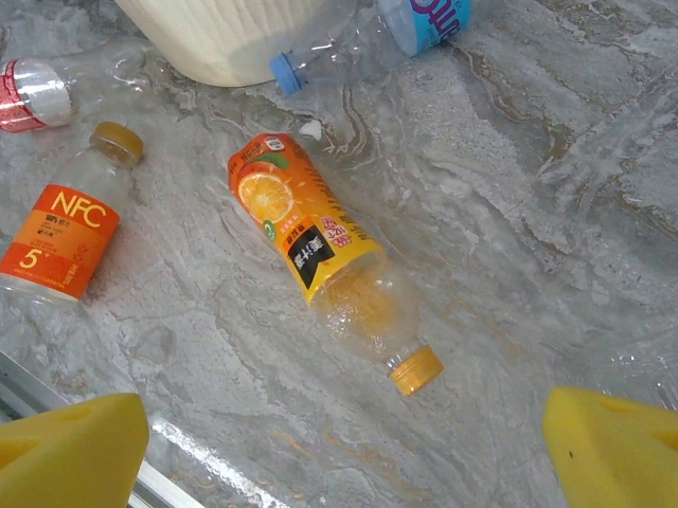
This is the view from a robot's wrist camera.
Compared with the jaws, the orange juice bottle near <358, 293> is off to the right.
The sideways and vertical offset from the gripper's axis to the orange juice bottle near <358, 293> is 1.0 cm to the right and 5.6 cm down.
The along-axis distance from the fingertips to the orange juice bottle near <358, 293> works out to 14.7 cm.
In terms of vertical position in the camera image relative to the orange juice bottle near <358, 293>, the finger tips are further down.
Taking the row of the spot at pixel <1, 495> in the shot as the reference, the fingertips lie above it.
